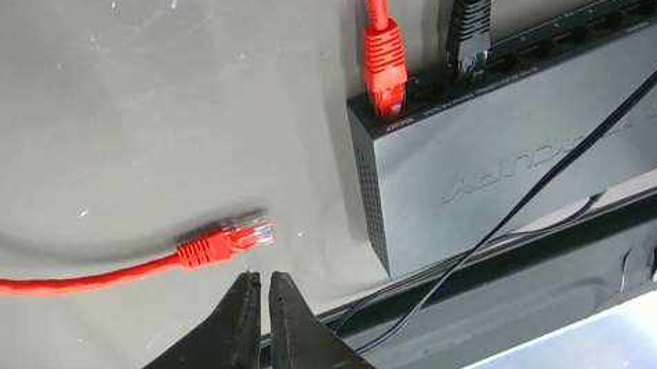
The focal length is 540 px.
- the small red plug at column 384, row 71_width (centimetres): 1.5
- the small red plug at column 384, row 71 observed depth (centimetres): 19.1
